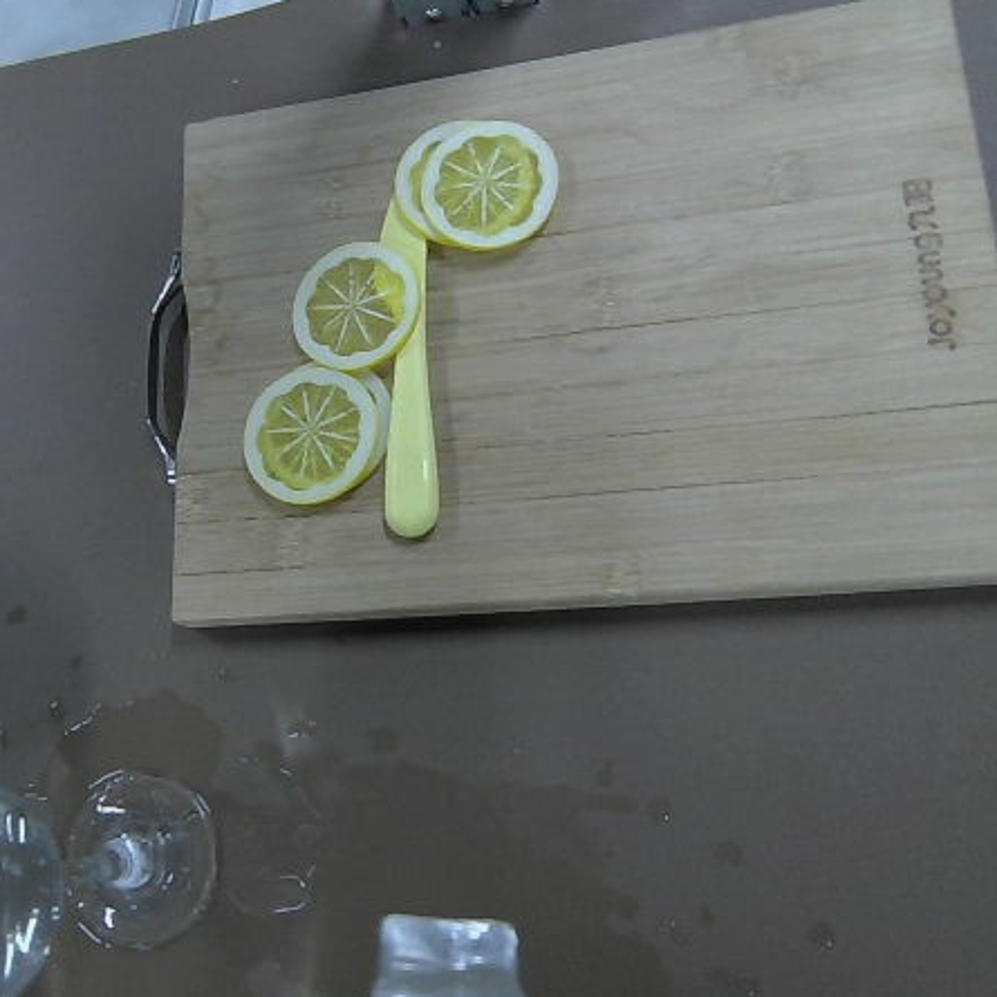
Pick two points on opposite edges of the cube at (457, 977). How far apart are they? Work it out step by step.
Actual span: about 2.1 cm
Edges: (375, 977), (518, 977)
Span in the image = 518 - 375 = 143 px
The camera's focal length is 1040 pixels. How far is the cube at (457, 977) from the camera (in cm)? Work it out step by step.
Depth = focal length * actual span / span in the image = 1040 * 2.1 / 143 = 15.3 cm
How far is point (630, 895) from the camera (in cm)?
38.0
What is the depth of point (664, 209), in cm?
42.1
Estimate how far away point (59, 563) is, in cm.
47.5
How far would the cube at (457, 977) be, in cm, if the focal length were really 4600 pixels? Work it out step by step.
Depth = focal length * actual span / span in the image = 4600 * 2.1 / 143 = 67.6 cm
